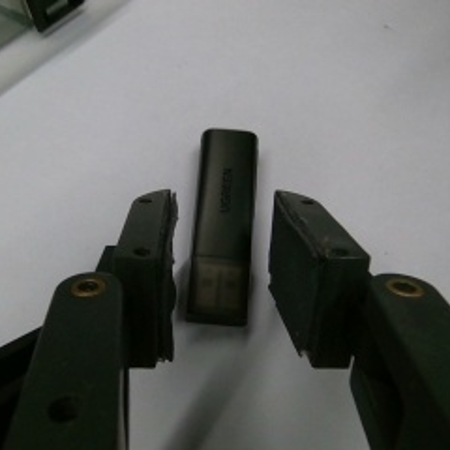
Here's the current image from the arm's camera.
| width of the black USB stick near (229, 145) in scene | 1.5 cm |
